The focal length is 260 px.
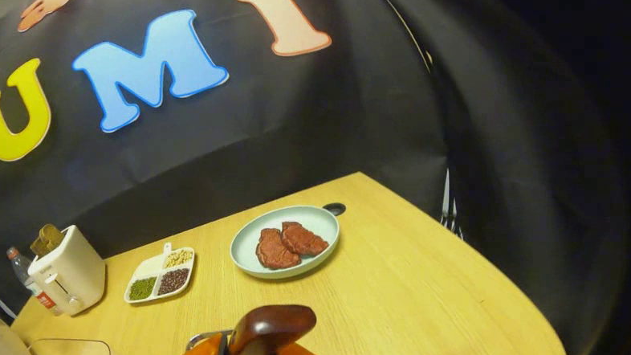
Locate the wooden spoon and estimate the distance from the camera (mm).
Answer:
(270, 325), 75 mm

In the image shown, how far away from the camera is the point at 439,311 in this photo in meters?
0.239

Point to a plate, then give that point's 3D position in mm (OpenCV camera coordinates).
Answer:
(246, 254), at (-119, 151, 420)

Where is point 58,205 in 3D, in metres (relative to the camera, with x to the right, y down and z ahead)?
(-0.688, 0.044, 0.442)

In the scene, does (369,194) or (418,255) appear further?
(369,194)

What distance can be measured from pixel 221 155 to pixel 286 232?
0.277 m

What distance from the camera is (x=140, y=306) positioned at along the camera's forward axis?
1.078ft

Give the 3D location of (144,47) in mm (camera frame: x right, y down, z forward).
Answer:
(-366, -395, 460)

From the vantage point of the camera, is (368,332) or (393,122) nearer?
(368,332)

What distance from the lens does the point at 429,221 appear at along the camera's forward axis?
0.405 m

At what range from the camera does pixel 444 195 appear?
70.1 centimetres

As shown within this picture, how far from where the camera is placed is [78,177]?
18.05 inches

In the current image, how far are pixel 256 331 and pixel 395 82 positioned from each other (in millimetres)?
711

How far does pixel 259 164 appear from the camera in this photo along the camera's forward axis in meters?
0.608

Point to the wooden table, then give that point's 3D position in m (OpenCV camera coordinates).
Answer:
(430, 319), at (0.145, 0.163, 0.231)

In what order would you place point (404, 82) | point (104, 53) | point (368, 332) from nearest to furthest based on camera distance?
point (368, 332) < point (104, 53) < point (404, 82)

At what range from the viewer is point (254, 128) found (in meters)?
0.587

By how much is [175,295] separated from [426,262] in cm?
41.2

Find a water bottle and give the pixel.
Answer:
[22,263]

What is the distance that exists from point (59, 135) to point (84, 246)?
35.2cm

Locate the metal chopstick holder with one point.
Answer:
(201,338)

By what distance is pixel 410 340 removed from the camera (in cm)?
21.2

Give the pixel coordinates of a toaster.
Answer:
(70,275)
